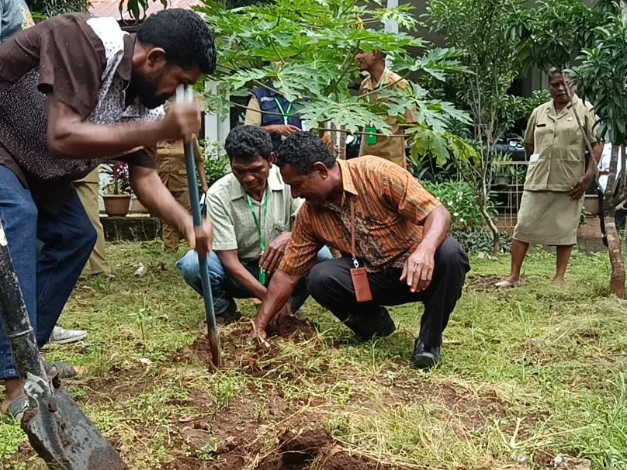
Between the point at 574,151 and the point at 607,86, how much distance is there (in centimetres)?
119

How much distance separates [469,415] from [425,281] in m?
0.69

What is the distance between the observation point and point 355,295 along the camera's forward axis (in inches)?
141

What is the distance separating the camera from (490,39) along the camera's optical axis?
7013 mm

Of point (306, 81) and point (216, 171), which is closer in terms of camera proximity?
point (306, 81)

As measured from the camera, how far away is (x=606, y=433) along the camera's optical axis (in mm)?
2363

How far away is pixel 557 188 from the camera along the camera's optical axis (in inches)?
237

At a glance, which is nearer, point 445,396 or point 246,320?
point 445,396

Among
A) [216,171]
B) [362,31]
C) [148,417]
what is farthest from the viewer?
[216,171]

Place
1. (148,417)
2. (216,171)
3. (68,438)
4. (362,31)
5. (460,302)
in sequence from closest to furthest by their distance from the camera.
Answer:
(68,438), (148,417), (362,31), (460,302), (216,171)

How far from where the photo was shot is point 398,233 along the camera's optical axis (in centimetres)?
358

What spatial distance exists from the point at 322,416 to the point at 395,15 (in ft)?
9.91

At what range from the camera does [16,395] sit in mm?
2581

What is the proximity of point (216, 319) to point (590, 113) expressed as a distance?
366 centimetres

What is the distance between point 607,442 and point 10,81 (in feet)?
7.84

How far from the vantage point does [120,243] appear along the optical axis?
337 inches

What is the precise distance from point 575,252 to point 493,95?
190 cm

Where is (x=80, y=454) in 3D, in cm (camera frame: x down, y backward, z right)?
(63, -203, -67)

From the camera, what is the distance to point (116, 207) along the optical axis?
360 inches

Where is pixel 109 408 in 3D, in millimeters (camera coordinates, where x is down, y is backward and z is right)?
(645, -2643, -760)

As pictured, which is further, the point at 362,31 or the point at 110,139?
the point at 362,31

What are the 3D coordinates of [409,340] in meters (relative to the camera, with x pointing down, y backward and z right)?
(0.57, -3.90, 0.52)

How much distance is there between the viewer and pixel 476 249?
807cm
